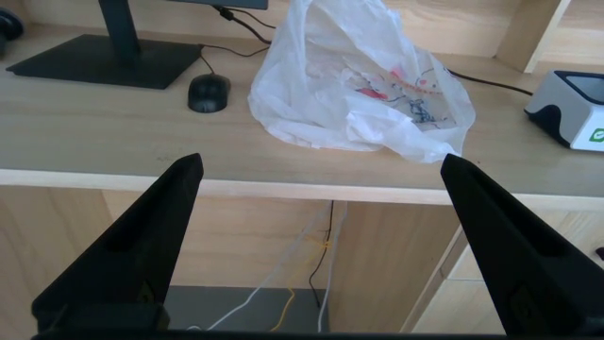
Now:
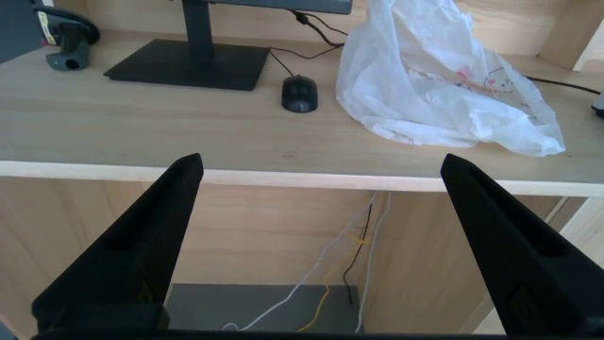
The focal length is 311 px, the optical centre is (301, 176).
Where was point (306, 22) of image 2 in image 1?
[231, 17]
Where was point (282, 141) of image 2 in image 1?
[167, 142]
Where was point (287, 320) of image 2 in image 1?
[250, 323]
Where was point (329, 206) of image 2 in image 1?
[289, 208]
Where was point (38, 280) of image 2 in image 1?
out of view
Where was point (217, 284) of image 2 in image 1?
[182, 285]
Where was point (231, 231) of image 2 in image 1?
[192, 232]
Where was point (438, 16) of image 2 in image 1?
[365, 13]
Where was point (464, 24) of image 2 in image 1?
[391, 20]
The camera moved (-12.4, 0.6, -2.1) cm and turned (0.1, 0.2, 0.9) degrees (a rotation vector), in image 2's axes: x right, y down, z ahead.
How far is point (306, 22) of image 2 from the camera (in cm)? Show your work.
Same point in image 1: (231, 17)
Lens distortion: small
With the camera's turn undone = (231, 17) rotated by (-0.1, -0.2, -0.9) degrees = (227, 19)
Disparity in x = 227 − 306 = -79 px
Pixels from centre = 227 − 301 = -74 px
Depth = (focal length × move right − pixels from centre × move ahead) ÷ disparity = (311 × (-12.4) − (-74) × (-2.1)) ÷ (-79) = (-3856.4 − 155.4) ÷ (-79) = -4011.8 ÷ (-79) = 50.8 cm
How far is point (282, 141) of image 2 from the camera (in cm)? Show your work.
Same point in image 1: (167, 142)
Lens distortion: small
With the camera's turn undone = (167, 142) rotated by (-0.1, -0.2, -0.9) degrees = (165, 145)
Disparity in x = 165 − 282 = -117 px
Pixels from centre = 165 − 301 = -136 px
Depth = (focal length × move right − pixels from centre × move ahead) ÷ disparity = (311 × (-12.4) − (-136) × (-2.1)) ÷ (-117) = (-3856.4 − 285.6) ÷ (-117) = -4142 ÷ (-117) = 35.4 cm
